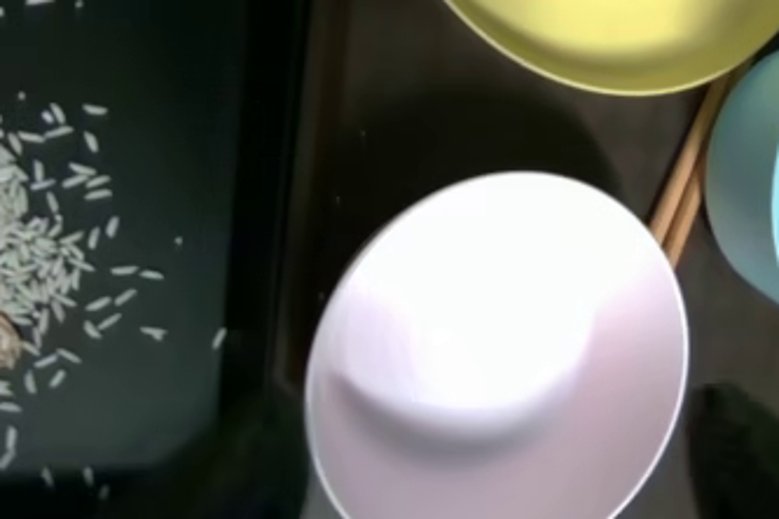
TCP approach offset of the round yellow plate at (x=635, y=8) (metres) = 0.203
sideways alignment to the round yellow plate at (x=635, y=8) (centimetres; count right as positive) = +5.2
